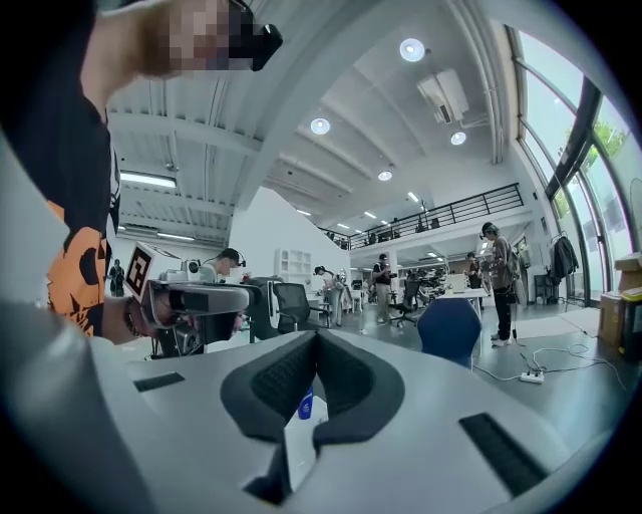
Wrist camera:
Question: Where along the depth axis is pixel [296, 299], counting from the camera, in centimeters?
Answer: about 202.9 cm

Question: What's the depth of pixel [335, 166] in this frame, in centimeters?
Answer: about 652.2 cm

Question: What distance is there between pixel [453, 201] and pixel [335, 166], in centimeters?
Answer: about 521.9 cm

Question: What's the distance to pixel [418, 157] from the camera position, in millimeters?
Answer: about 5235 mm

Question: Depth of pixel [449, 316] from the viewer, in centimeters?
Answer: about 83.1 cm

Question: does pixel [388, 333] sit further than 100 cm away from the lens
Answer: yes

